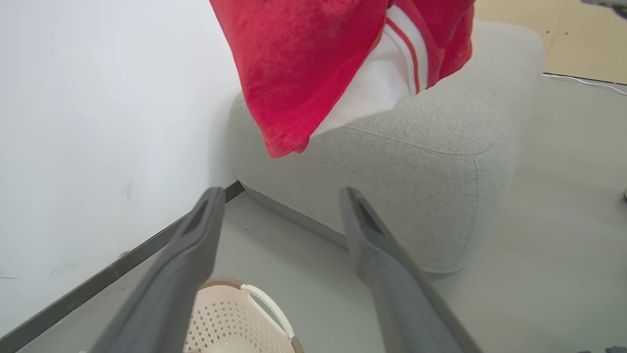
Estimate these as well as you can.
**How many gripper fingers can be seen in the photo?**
Two gripper fingers can be seen.

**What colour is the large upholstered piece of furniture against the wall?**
It is light grey.

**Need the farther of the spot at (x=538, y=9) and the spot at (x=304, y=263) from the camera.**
spot at (x=538, y=9)

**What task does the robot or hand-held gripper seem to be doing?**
Picking up clothes, perhaps to put in a basket.

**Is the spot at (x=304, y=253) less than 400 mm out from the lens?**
no

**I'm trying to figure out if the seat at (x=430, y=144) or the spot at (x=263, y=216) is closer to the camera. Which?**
seat at (x=430, y=144)

